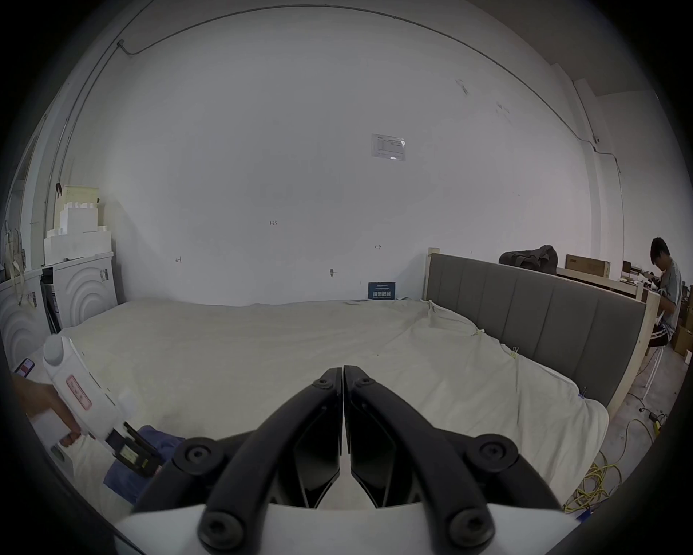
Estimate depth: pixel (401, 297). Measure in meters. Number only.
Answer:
1.30
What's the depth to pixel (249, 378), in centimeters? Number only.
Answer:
48
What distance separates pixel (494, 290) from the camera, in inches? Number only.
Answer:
26
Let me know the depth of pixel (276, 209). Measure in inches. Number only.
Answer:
42
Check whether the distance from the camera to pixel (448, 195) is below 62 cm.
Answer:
No.
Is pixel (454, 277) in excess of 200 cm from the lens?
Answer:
No.
